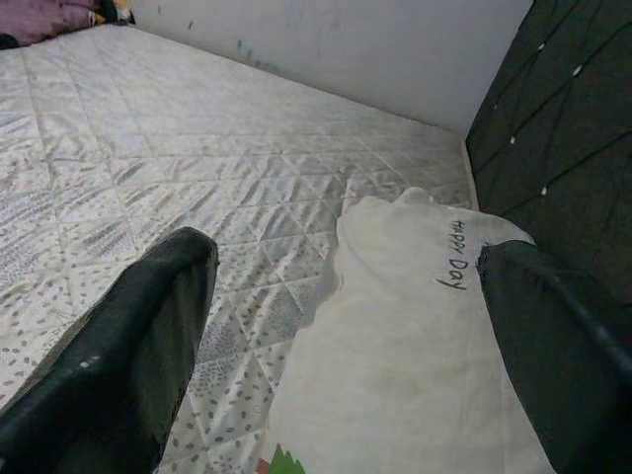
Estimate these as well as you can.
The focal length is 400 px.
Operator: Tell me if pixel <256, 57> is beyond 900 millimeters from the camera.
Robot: Yes
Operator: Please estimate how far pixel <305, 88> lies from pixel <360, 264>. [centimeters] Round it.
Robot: 101 centimeters
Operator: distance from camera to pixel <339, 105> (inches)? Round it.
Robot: 52 inches
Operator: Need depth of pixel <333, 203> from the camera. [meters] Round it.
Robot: 0.85 meters
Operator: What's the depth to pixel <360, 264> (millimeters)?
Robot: 525 millimeters
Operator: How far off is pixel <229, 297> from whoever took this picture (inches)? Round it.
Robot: 23 inches
